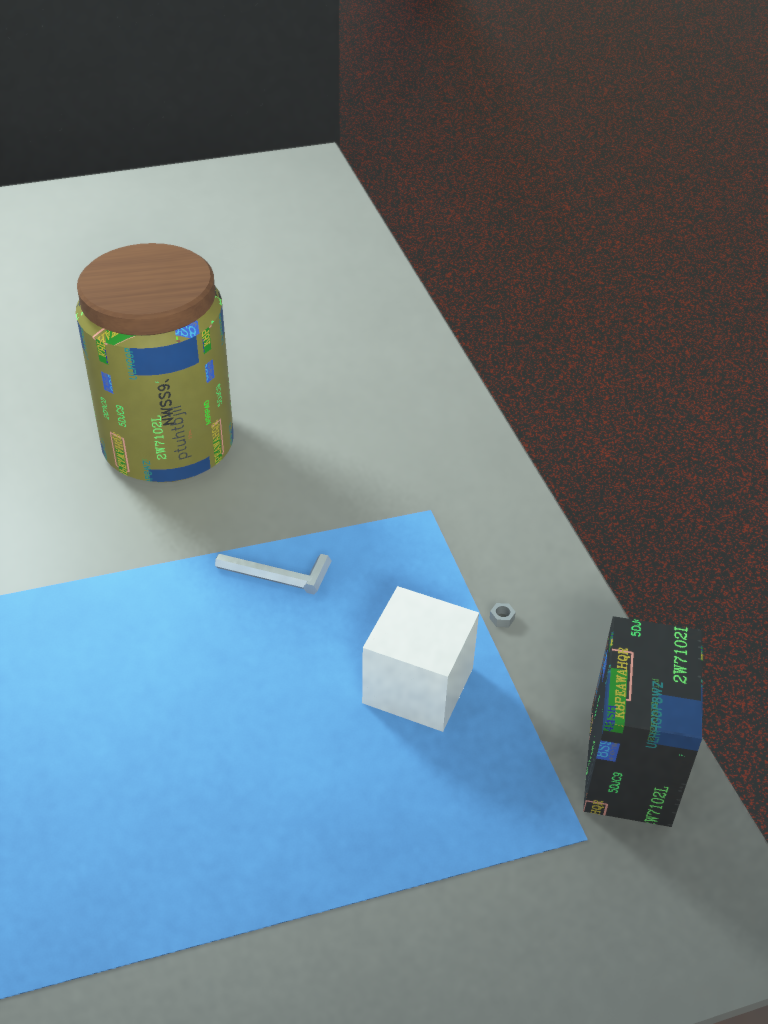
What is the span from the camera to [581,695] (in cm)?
66.5

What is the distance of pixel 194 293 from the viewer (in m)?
0.708

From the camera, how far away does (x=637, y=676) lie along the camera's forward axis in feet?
1.894

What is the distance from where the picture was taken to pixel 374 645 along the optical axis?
62.6cm

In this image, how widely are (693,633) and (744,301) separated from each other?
5.368ft

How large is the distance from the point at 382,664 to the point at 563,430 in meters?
1.259

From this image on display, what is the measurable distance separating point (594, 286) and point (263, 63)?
69.5 centimetres

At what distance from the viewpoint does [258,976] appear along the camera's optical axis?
1.792 feet

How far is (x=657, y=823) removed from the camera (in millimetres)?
605

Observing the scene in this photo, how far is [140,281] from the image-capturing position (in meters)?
0.716

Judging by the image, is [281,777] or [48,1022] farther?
[281,777]

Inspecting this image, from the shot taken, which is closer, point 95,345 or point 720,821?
point 720,821

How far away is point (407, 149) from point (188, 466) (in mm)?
1865

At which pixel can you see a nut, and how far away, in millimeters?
(502, 610), 705 millimeters

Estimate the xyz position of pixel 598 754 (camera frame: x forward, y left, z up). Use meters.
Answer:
(0.576, -0.103, -0.117)

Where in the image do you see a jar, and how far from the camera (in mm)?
(156, 361), 709 mm

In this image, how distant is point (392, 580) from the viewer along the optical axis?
72.4 cm

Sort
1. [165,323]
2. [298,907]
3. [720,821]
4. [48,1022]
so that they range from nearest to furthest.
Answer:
[48,1022], [298,907], [720,821], [165,323]

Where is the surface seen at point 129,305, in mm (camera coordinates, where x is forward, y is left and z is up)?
(698, 148, 120)
